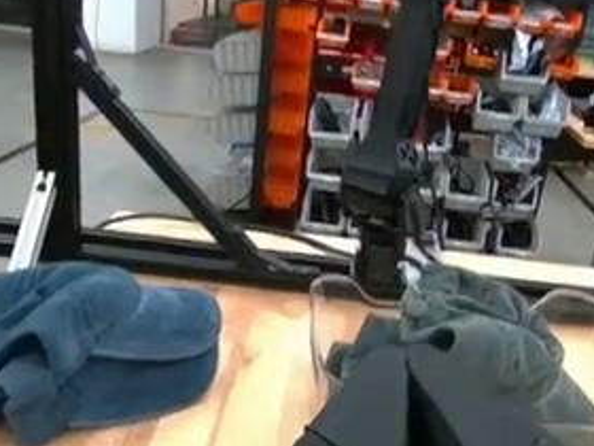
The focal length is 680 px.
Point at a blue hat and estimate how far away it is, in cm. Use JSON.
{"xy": [88, 353], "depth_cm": 51.5}
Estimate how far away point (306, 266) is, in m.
0.788
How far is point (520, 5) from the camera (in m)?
2.116
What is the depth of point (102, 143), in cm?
392.9
